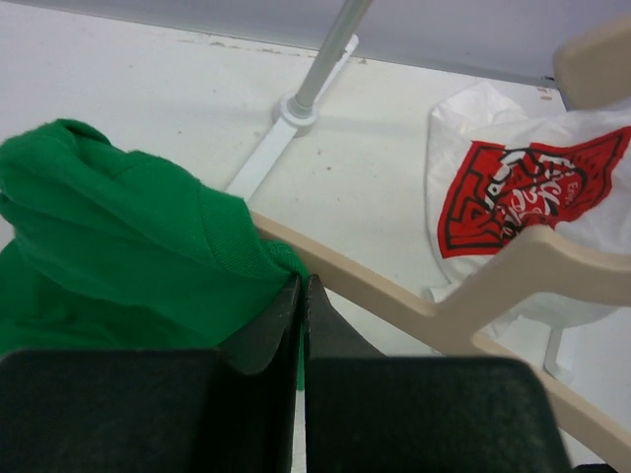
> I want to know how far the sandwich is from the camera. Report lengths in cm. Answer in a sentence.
I can't spot any sandwich.
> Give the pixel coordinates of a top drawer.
I can't answer that: there isn't a top drawer in the photo.
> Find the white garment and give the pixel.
(523, 207)
